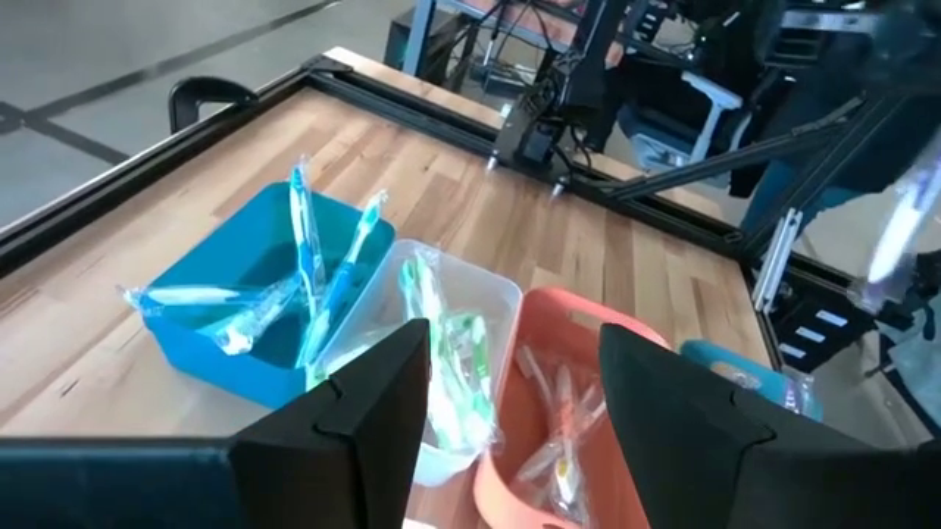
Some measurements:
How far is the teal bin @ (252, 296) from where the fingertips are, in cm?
31.3 centimetres, roughly.
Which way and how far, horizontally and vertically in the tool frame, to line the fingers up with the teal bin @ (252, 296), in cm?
Move 18.2 centimetres left and 8.9 centimetres down.
